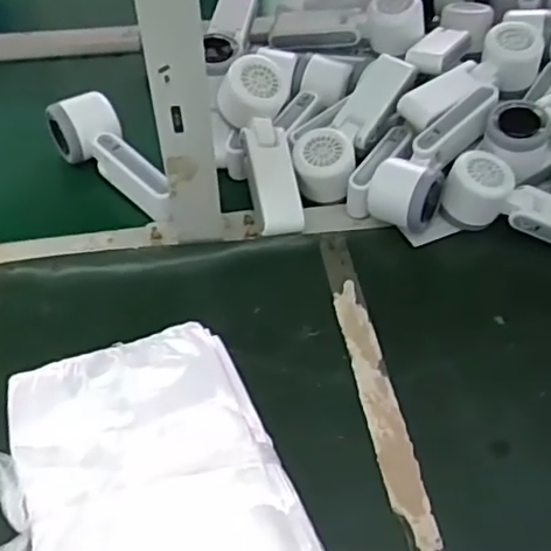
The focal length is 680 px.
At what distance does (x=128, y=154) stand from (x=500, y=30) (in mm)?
380

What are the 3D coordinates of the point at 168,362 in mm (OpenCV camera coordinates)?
(-74, 61, 483)

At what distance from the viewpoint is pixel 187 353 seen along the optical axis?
488 millimetres

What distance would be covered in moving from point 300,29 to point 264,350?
0.395 meters

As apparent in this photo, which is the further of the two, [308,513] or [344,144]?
[344,144]

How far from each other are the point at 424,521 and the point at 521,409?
19.6 centimetres

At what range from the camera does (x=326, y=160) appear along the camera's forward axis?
24.08 inches

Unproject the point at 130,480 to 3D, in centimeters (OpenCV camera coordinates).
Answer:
(-8.9, 12.7, 42.6)

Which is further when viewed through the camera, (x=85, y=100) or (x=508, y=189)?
(x=85, y=100)

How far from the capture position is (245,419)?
461mm

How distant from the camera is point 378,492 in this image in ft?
1.535

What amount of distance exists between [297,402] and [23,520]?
0.640 ft

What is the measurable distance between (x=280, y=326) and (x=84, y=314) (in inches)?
6.16

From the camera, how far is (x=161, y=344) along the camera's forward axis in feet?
1.619

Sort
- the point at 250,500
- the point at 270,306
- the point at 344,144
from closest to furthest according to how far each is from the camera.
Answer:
the point at 250,500
the point at 270,306
the point at 344,144

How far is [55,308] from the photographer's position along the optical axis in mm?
556

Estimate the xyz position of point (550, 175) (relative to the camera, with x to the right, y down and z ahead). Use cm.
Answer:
(27.2, -9.9, 64.9)

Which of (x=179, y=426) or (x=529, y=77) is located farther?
(x=529, y=77)

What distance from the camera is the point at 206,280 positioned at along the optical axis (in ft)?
1.864

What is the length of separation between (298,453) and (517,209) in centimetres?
29.7

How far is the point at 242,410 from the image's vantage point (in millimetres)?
463

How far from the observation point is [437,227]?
617mm

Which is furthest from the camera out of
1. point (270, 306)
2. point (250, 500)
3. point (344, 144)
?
point (344, 144)
